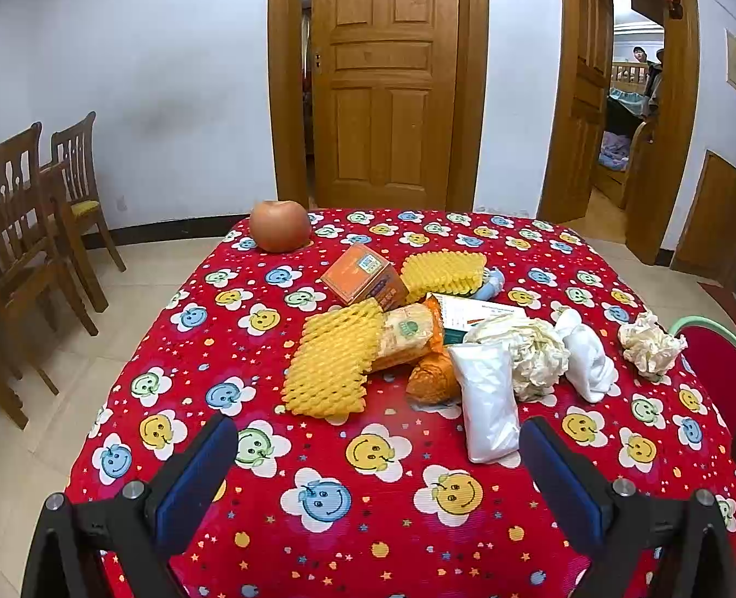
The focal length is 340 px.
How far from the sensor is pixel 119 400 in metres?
0.20

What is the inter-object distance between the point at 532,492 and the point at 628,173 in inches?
137.65

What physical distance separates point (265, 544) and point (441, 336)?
165 mm

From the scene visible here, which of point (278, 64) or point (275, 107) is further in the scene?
point (275, 107)

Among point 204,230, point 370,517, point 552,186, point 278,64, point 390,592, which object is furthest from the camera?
point 204,230

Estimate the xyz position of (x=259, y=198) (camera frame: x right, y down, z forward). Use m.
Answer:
(-0.564, -0.527, 1.629)

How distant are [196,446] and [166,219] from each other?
2076 millimetres

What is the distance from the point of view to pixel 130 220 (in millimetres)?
1722

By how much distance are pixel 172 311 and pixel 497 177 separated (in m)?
1.55

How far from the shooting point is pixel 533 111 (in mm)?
1241

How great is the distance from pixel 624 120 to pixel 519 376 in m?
4.19

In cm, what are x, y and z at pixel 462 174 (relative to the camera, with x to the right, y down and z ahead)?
(44.7, -60.6, 149.4)

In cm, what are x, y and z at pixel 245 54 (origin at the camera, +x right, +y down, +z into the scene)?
(-57.7, -114.3, 117.8)

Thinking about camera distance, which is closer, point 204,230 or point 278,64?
point 278,64

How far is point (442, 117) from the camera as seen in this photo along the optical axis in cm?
149.7

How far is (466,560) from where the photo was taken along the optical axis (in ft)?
0.41

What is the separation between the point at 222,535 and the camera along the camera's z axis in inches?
5.31

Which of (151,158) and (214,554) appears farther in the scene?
(151,158)

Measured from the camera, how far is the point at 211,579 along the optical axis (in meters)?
0.11

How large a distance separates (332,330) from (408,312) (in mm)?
54

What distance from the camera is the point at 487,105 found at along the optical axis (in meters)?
1.26

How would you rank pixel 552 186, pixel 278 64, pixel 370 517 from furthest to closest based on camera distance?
pixel 552 186 > pixel 278 64 > pixel 370 517

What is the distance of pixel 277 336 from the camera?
271 mm
